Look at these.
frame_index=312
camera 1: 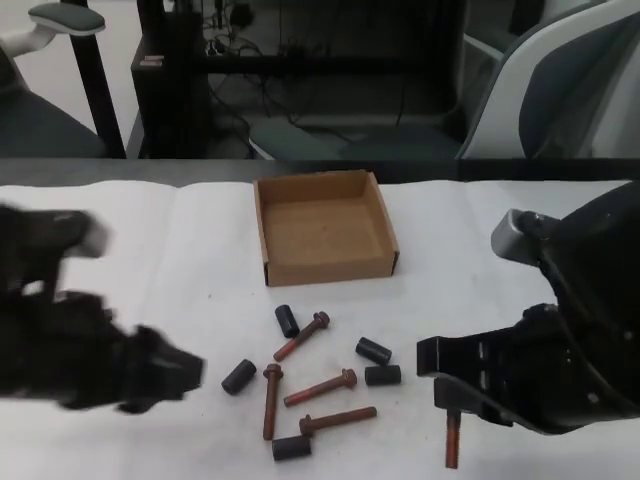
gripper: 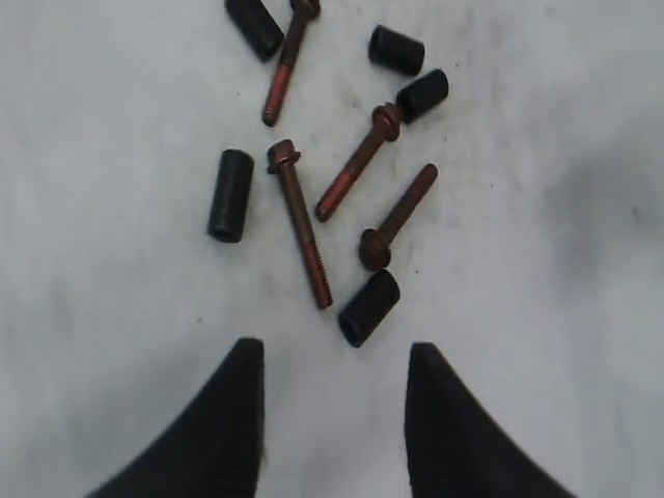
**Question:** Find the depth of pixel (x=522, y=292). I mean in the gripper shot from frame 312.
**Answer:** About 281 millimetres.

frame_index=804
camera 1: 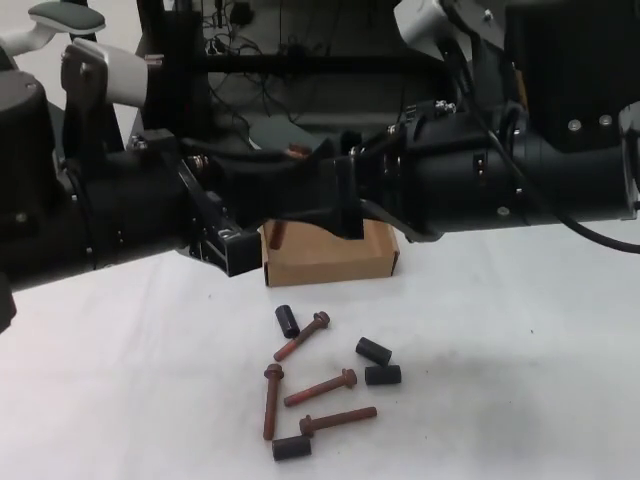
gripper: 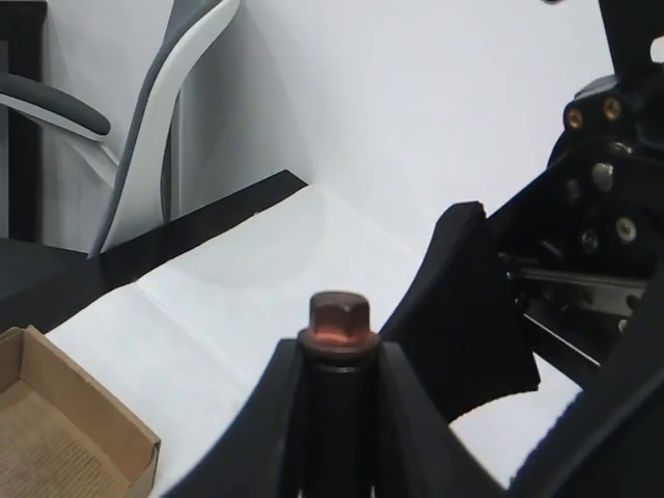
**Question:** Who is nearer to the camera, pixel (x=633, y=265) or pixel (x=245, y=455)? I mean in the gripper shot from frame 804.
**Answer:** Should be pixel (x=245, y=455).

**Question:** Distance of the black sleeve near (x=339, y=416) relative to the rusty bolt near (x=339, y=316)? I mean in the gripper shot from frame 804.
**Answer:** Roughly 20 millimetres.

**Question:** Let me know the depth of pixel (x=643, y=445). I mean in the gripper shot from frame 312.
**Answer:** Around 294 millimetres.

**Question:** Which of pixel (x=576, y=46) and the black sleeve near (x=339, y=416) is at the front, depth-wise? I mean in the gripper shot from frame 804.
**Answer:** Going with the black sleeve near (x=339, y=416).

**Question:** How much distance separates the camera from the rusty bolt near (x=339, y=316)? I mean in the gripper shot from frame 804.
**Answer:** Approximately 106 millimetres.

